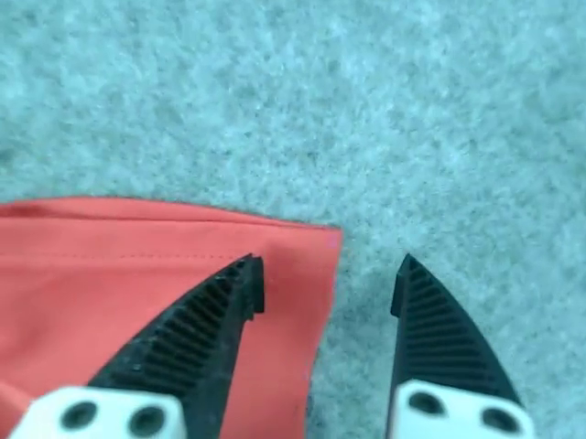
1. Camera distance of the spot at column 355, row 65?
12.1 centimeters
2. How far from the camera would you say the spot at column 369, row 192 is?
13.5 centimeters
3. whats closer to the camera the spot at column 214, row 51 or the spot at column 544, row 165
The spot at column 214, row 51
